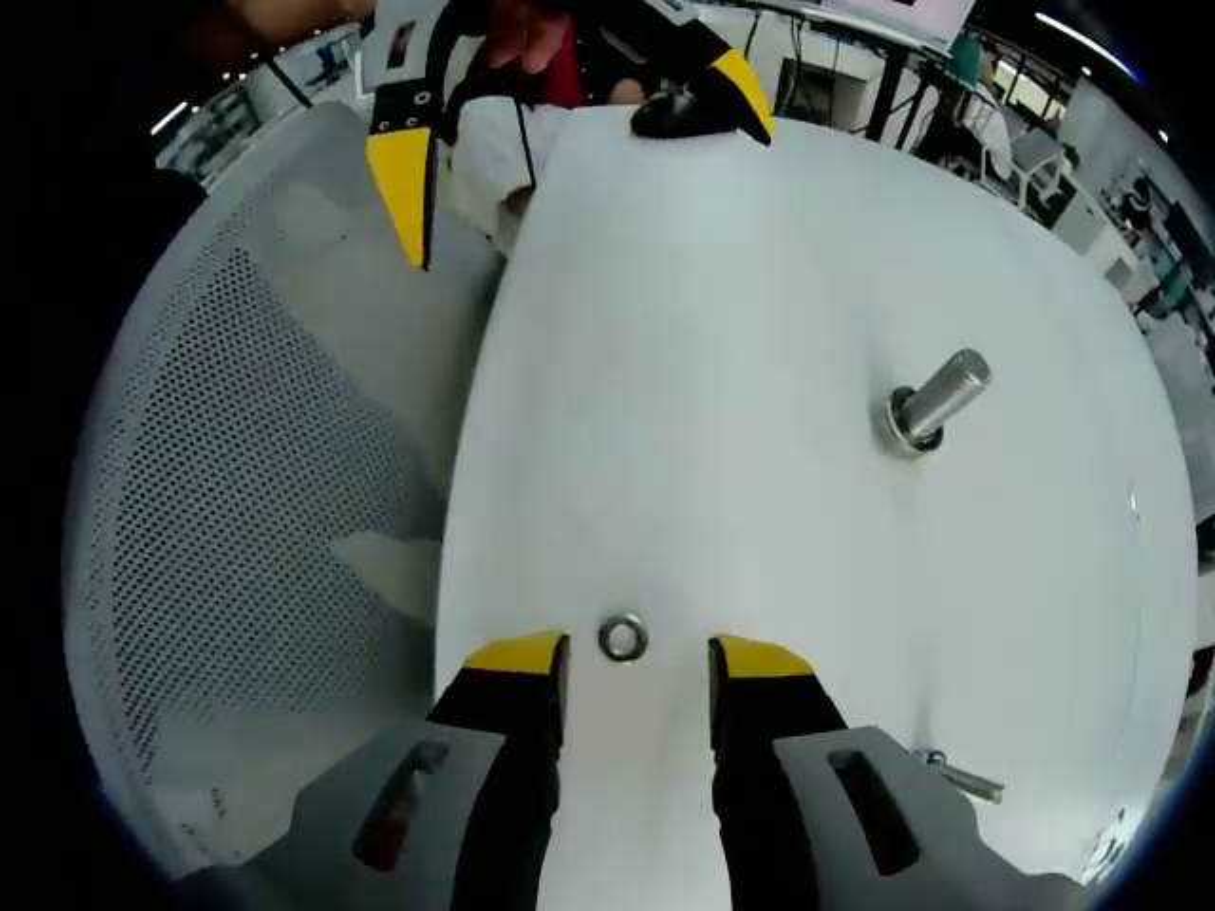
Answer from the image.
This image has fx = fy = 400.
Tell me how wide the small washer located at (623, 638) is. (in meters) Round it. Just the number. 0.02
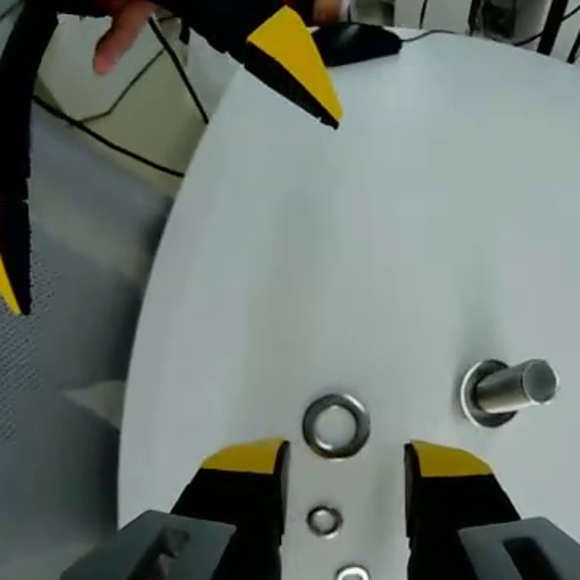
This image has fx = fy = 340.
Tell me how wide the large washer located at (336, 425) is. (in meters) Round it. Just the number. 0.03
